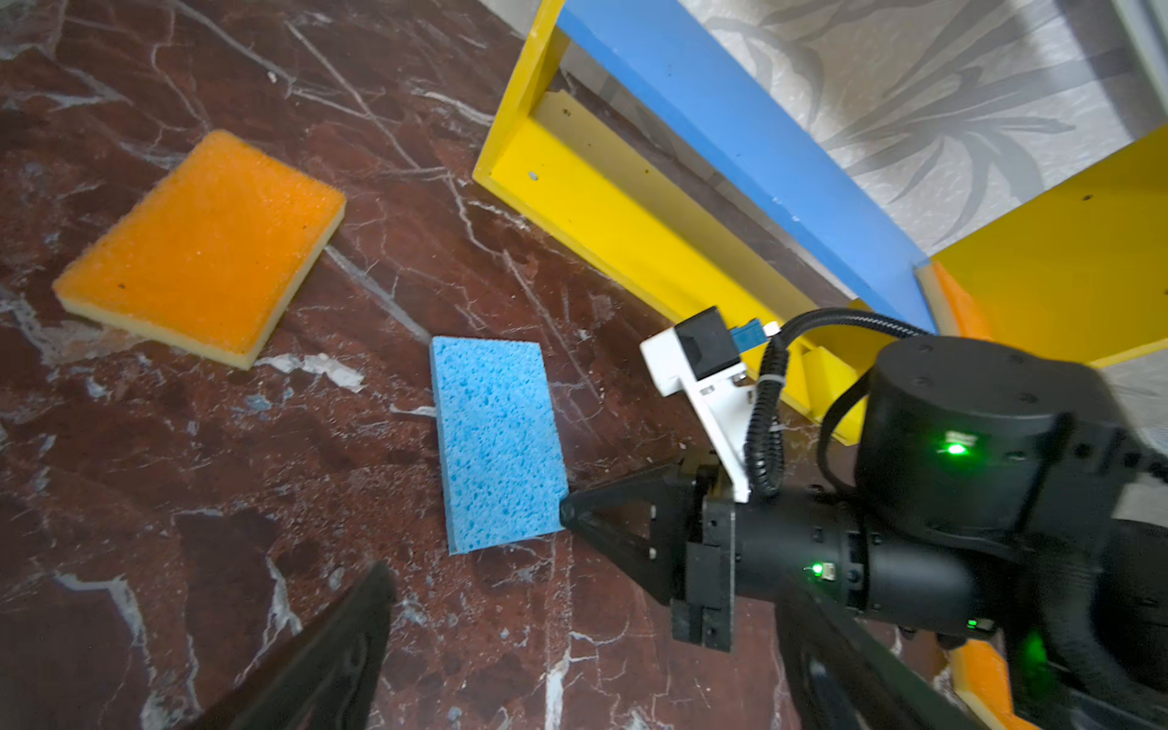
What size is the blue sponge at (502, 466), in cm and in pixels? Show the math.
Actual size: about 11.8 cm
Edge pixels: (490, 340), (510, 542)
Size in the image = sqrt((510 - 490)^2 + (542 - 340)^2) = 203 px
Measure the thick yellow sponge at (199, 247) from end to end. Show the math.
Actual size: about 11.5 cm
Edge pixels: (145, 336), (259, 151)
Size in the image = sqrt((259 - 145)^2 + (336 - 151)^2) = 217 px
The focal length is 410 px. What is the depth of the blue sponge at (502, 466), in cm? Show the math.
Depth = focal length * actual size / size in the image = 410 * 11.8 / 203 = 23.8 cm
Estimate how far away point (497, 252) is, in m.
0.332
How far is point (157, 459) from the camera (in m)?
0.179
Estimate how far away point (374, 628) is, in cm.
8.9
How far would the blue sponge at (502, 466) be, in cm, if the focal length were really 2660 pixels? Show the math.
Depth = focal length * actual size / size in the image = 2660 * 11.8 / 203 = 154.6 cm
